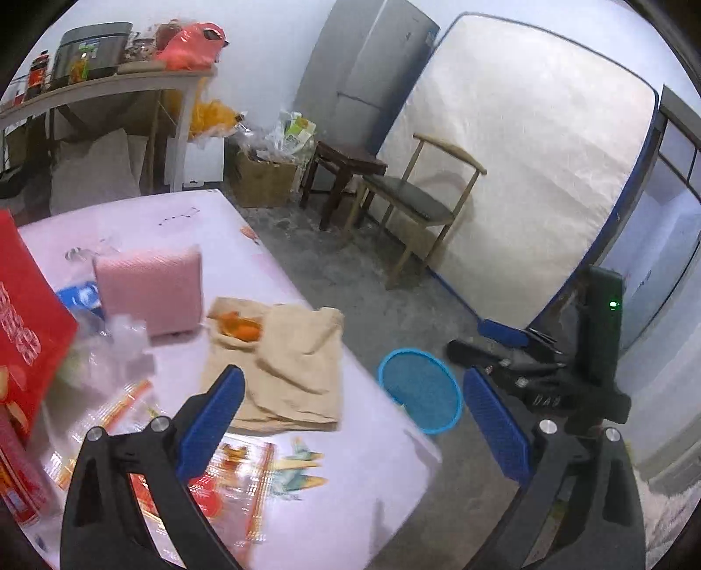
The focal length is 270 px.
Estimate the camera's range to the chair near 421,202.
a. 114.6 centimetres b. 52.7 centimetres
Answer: a
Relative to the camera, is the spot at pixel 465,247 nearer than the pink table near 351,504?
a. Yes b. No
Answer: b
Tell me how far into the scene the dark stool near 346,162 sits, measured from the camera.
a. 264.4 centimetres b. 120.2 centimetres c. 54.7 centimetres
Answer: b
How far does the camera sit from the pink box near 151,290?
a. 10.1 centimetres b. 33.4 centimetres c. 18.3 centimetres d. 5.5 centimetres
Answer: c
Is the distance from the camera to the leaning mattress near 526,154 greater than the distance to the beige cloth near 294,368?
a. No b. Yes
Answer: b
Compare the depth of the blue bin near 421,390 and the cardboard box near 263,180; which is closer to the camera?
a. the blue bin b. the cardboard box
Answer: a
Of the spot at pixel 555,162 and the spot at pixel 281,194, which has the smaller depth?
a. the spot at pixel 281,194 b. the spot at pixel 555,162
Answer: b
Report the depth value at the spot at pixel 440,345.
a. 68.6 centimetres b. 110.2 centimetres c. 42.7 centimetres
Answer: b
